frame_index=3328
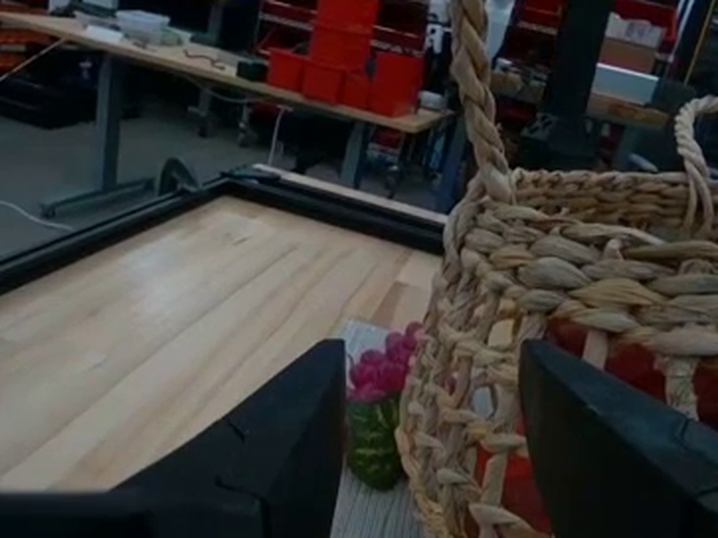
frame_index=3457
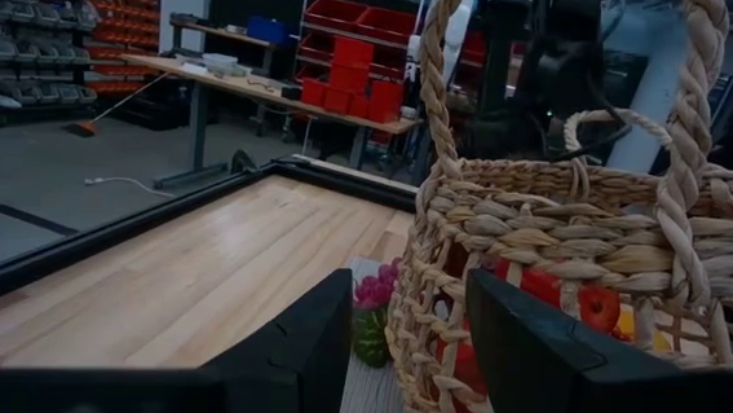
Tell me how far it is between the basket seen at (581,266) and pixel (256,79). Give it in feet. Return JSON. {"estimate_ft": 9.3}
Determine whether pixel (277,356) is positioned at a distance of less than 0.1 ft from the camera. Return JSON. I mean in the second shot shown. {"estimate": false}
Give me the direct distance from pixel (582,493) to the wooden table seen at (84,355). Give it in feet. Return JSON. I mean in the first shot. {"estimate_ft": 1.4}
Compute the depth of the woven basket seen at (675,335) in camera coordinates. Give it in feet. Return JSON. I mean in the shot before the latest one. {"estimate_ft": 0.5}
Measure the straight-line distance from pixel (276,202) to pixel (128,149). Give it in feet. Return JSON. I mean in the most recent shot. {"estimate_ft": 10.8}
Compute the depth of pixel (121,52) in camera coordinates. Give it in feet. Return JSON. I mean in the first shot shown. {"estimate_ft": 8.3}
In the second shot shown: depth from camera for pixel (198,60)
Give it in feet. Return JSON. {"estimate_ft": 10.0}
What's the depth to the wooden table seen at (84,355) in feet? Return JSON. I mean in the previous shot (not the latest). {"estimate_ft": 1.4}
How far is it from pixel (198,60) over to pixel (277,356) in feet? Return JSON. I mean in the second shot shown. {"estimate_ft": 11.1}
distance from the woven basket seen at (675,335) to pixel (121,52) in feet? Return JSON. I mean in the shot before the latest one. {"estimate_ft": 8.9}
